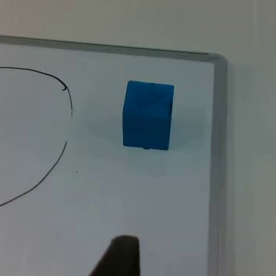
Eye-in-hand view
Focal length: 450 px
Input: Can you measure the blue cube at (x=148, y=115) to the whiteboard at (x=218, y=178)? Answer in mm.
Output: roughly 96mm
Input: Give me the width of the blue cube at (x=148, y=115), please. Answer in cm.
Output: roughly 4.8cm
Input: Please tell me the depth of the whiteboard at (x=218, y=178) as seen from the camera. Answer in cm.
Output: roughly 45.9cm
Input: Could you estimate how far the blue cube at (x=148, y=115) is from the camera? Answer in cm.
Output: roughly 44.3cm
